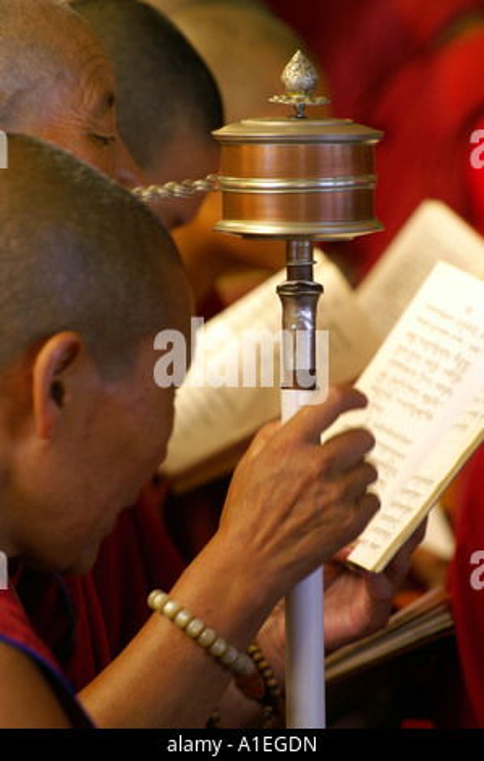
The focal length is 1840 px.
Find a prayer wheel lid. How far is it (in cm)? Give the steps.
Location: (298, 122)
Opposite edges: (212, 133), (382, 133)
Apparent size = 382 − 212 = 170 px
Actual size ≈ 9.7 cm
Depth = focal length × actual size ÷ apparent size = 1840 × 9.7 ÷ 170 = 105.0 cm
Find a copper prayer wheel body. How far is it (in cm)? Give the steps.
Location: (298, 178)
Opposite edges: (219, 177), (376, 180)
Apparent size = √((376 − 219)² + (180 − 177)²) = 157 px
Actual size ≈ 8.9 cm
Depth = focal length × actual size ÷ apparent size = 1840 × 8.9 ÷ 157 = 104.3 cm
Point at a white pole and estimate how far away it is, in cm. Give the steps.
Location: (305, 625)
Opposite edges: (295, 389), (308, 726)
Apparent size = √((308 − 295)² + (726 − 389)²) = 337 px
Actual size ≈ 19.9 cm
Depth = focal length × actual size ÷ apparent size = 1840 × 19.9 ÷ 337 = 108.7 cm
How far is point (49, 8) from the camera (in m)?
1.325
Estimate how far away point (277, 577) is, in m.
1.055
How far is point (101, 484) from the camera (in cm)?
100.7
